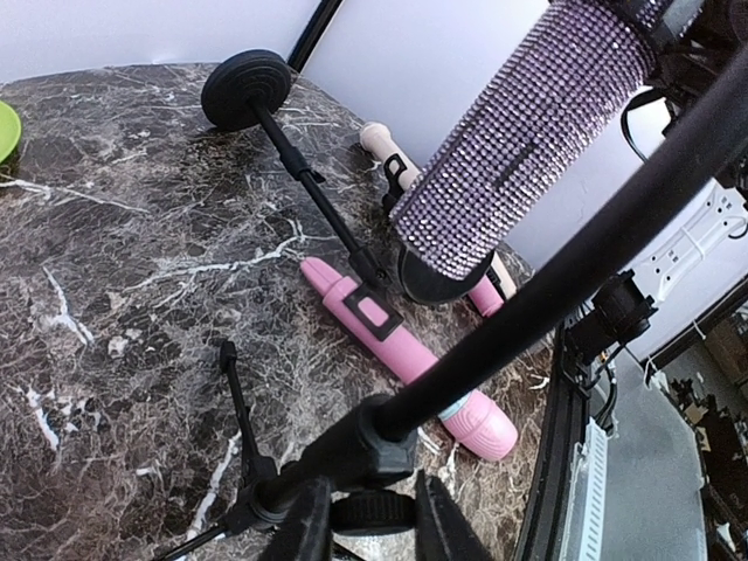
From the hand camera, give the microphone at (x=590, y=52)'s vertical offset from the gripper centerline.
Go 11.0 centimetres up.
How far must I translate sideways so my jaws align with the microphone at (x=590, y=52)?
It comes to 6.1 centimetres right.
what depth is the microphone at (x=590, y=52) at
About 8.7 centimetres.
